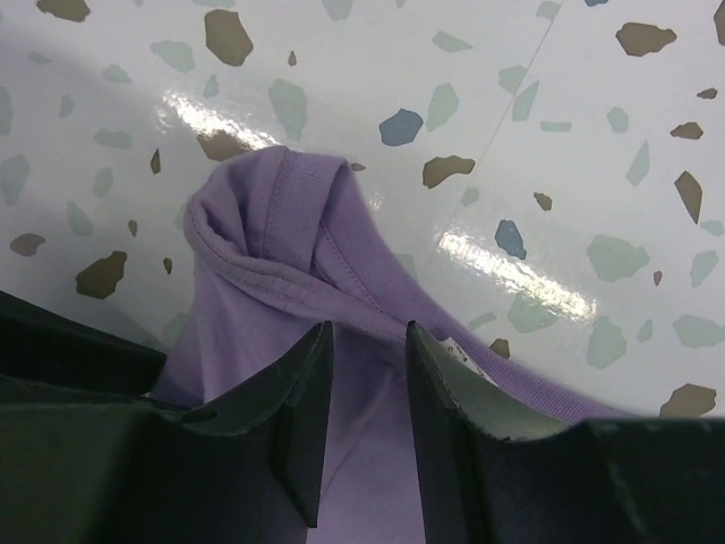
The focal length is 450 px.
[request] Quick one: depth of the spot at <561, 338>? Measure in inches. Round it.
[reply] 7
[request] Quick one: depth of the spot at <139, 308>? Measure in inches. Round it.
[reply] 7
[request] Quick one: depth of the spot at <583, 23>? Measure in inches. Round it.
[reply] 6
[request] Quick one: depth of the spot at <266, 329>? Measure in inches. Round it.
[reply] 7
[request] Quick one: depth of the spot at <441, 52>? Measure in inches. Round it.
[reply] 6
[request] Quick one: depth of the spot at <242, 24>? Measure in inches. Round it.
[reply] 6
